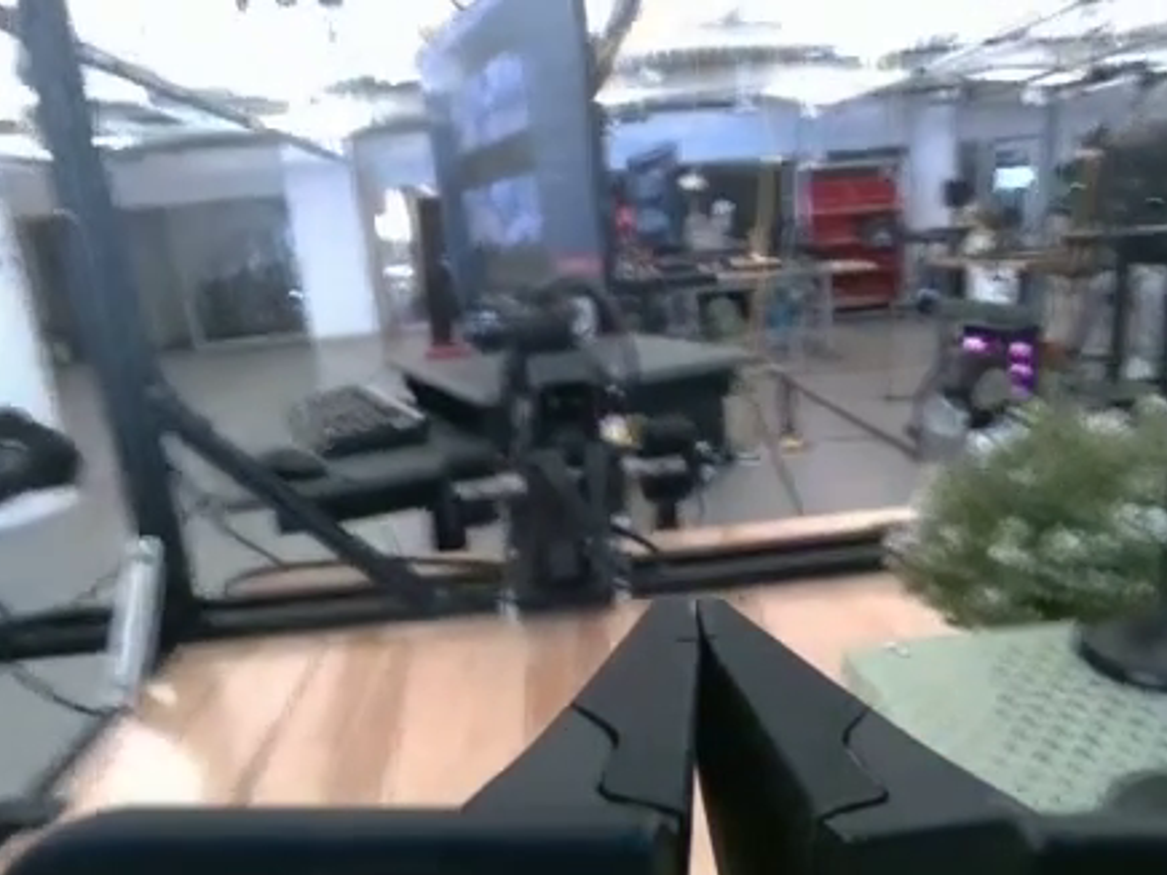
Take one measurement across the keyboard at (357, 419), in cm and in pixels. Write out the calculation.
Actual span ≈ 17.9 cm
Endpoints: (293, 427), (418, 412)
Span in pixels = √((418 - 293)² + (427 - 412)²) = 126 px
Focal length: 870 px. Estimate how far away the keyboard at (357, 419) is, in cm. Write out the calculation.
Depth = focal length × actual span / span in pixels = 870 × 17.9 / 126 = 123.6 cm
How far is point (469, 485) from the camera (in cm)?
63.0
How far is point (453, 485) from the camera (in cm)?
63.2
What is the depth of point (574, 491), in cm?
61.2
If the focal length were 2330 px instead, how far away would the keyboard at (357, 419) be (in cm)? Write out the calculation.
Depth = focal length × actual span / span in pixels = 2330 × 17.9 / 126 = 331.0 cm
